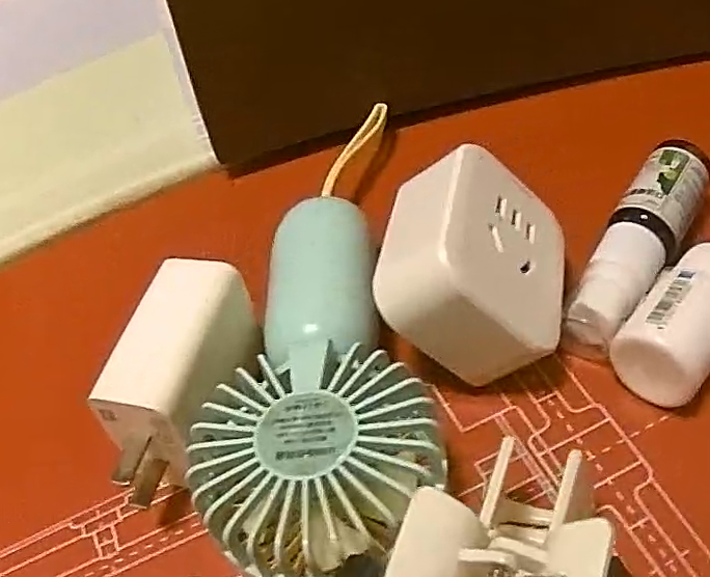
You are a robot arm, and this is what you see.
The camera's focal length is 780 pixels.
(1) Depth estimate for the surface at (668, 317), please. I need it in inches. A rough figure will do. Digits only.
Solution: 8
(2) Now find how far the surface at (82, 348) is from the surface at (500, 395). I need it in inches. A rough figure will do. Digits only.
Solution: 6
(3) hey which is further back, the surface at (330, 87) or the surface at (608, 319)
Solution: surface at (330, 87)
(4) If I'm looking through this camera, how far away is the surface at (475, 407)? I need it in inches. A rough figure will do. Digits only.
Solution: 8
